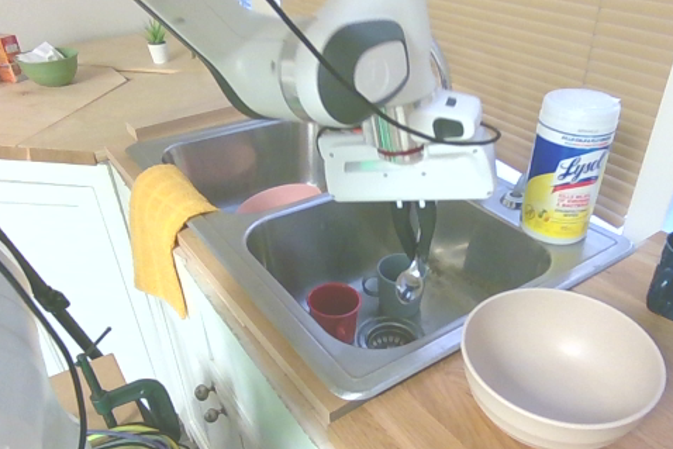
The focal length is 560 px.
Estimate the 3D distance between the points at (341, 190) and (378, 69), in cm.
20.9
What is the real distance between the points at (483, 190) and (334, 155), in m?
0.17
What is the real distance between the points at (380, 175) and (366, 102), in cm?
16.5
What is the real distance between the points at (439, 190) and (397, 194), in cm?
5.1
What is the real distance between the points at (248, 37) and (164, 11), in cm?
8.5
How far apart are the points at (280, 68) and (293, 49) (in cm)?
2.1
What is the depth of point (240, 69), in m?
0.52
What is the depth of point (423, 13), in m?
0.53
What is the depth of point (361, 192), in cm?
66.3
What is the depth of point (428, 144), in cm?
58.9
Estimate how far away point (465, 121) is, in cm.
55.7
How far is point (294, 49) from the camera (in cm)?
47.5
